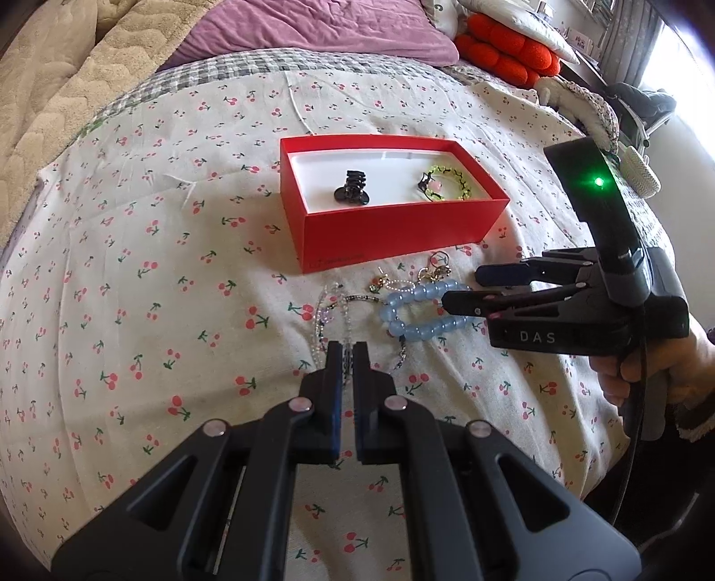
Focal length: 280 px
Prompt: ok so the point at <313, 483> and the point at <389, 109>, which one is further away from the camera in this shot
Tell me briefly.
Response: The point at <389, 109> lies farther out.

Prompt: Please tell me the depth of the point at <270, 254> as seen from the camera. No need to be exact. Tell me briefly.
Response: It's roughly 20 cm from the lens.

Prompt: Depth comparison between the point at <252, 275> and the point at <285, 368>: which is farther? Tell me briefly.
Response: The point at <252, 275> is the farther one.

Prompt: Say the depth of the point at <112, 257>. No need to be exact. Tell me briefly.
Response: About 17 cm.

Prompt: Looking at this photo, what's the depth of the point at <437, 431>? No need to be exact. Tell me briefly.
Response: Roughly 6 cm.

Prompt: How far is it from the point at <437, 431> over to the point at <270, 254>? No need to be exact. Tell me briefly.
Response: Somewhere around 17 cm.

